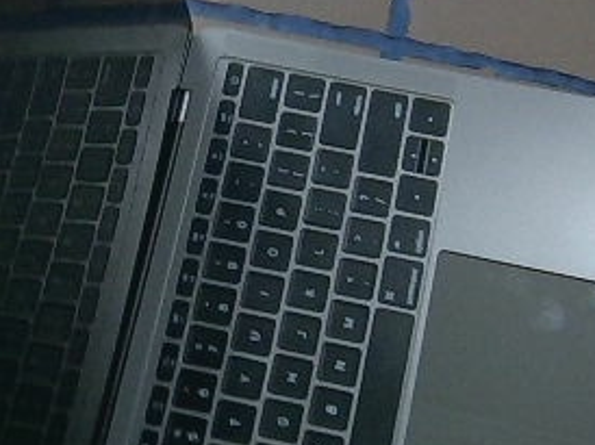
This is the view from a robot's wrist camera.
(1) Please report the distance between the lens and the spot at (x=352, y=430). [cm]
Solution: 41.1 centimeters or so.
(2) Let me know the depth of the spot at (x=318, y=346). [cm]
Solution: The camera is 42.2 centimeters from the spot at (x=318, y=346).
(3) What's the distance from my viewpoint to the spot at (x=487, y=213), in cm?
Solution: Somewhere near 44.9 centimeters.
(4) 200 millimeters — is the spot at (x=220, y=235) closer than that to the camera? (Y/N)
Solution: N
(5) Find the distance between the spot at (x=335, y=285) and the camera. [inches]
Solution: It's about 17.0 inches away.
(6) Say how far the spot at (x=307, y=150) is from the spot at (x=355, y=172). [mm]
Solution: Best guess: 23 millimeters.
